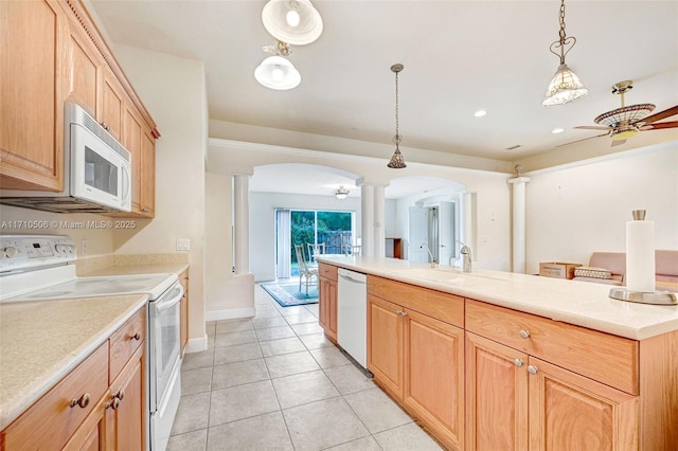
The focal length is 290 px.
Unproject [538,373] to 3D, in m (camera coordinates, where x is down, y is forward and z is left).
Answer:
(0.54, 1.05, -0.73)

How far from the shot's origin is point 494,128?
4.55 metres

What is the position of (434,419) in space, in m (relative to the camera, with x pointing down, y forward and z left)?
(1.05, 1.53, -0.52)

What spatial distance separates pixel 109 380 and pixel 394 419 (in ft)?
5.18

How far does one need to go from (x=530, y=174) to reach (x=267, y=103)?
5509 millimetres

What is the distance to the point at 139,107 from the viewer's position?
2186 millimetres

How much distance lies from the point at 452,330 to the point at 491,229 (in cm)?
541

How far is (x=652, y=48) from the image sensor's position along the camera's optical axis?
2.62 m

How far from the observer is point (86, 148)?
4.29 feet

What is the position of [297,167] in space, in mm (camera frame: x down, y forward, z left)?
(-1075, 5309, 779)

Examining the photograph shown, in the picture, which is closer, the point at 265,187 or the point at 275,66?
the point at 275,66

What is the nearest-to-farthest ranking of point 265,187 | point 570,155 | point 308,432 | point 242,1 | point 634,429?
point 634,429, point 308,432, point 242,1, point 570,155, point 265,187

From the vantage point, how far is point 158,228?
8.77 ft

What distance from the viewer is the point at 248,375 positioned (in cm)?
237

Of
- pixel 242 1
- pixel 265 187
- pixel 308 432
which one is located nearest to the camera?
pixel 308 432

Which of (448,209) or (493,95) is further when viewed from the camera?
(448,209)

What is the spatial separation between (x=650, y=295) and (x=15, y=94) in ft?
7.60

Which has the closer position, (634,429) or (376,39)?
(634,429)

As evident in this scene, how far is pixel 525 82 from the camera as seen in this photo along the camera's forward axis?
3182 mm

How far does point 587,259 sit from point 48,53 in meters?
7.01

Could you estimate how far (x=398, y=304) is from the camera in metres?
1.87

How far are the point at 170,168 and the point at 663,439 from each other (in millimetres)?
3399

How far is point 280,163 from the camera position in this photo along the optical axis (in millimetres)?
4328
